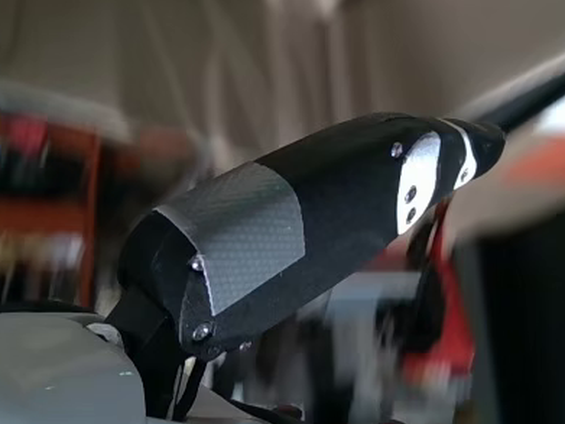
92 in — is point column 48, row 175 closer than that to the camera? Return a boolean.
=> true
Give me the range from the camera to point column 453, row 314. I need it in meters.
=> 1.891 m
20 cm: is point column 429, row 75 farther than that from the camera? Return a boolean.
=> true
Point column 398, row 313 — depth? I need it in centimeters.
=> 204.0 cm
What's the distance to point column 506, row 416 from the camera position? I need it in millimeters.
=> 2799 mm
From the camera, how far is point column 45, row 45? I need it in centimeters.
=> 20.2 cm
